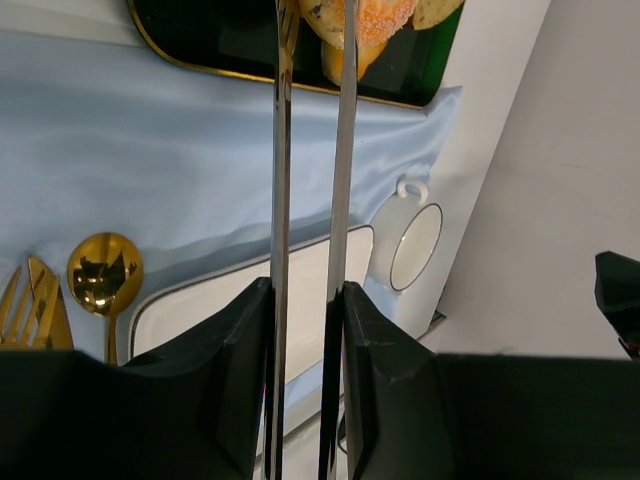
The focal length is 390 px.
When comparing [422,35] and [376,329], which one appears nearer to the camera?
[376,329]

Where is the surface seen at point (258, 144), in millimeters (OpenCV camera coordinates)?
(-41, -67, 263)

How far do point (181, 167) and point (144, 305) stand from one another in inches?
3.24

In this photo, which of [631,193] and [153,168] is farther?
[631,193]

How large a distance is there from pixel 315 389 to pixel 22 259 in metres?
0.396

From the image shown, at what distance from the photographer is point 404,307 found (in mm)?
651

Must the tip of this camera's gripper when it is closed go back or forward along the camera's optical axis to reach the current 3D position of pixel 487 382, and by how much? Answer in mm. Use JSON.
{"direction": "back", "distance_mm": 117}

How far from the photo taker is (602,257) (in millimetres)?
361

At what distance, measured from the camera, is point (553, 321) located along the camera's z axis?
0.749m

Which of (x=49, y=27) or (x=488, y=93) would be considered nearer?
(x=49, y=27)

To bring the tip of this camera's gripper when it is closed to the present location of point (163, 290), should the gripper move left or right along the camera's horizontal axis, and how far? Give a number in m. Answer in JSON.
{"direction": "left", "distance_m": 0.086}

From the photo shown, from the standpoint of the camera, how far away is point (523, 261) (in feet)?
2.513

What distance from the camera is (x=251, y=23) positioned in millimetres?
227

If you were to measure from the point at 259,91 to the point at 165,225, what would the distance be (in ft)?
0.323

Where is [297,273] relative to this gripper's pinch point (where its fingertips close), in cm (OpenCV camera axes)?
(-1.3, 0.9, 18.9)

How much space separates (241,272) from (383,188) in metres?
0.197

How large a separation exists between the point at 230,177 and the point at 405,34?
0.711 ft

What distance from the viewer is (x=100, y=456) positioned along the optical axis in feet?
0.107

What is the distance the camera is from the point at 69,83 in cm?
15.7

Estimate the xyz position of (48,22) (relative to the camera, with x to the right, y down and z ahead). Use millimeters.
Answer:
(-111, -91, 159)

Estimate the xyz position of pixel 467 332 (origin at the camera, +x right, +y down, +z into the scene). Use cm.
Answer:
(32.7, 19.7, 86.9)

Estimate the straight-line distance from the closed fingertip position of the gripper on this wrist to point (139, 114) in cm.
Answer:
12.1

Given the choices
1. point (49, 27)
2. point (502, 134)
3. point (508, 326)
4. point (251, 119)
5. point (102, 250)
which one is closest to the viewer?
point (49, 27)

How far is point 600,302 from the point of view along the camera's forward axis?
38.9 cm

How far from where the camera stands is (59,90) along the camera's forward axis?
0.514 feet

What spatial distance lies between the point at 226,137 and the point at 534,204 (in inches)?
26.69

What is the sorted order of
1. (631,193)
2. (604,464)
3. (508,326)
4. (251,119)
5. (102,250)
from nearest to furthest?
(604,464) < (102,250) < (251,119) < (631,193) < (508,326)
